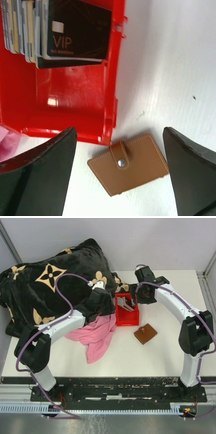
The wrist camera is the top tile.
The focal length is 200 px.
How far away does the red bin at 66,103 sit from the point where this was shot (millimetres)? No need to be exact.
275

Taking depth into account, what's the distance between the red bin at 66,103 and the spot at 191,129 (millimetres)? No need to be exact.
182

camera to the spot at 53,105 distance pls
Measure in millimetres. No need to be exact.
277

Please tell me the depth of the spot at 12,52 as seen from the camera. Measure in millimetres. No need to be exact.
192

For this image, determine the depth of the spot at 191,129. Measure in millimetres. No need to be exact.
274

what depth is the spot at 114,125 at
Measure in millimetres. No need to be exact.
211

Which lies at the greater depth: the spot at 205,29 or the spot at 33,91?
spot at 33,91

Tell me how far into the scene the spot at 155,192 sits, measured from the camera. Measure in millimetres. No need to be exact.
316

